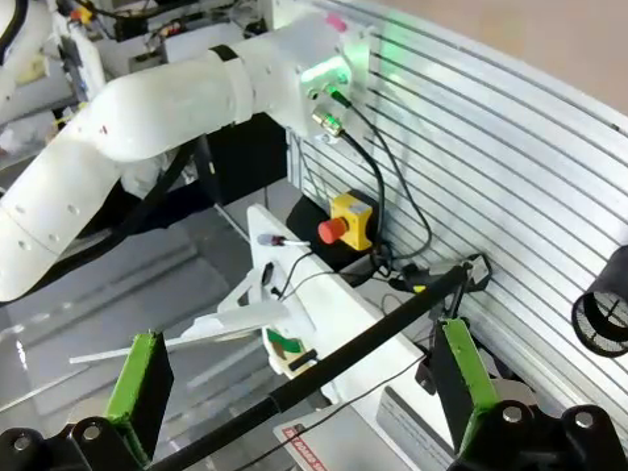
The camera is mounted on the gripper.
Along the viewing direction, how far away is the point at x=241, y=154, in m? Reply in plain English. The point at x=241, y=154 lies at roughly 2.286 m from the camera.
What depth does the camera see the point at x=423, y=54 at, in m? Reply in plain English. In camera coordinates, the point at x=423, y=54 has a depth of 0.584 m.
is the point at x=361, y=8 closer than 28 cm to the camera No
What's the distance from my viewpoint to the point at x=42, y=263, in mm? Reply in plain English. Looking through the camera, the point at x=42, y=263 is about 536 mm away.
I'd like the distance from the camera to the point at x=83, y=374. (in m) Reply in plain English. The distance from the camera to the point at x=83, y=374 is 3.295 m.
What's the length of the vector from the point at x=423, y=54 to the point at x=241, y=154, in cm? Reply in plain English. A straight line from the point at x=423, y=54 to the point at x=241, y=154 would be 177.9 cm long.
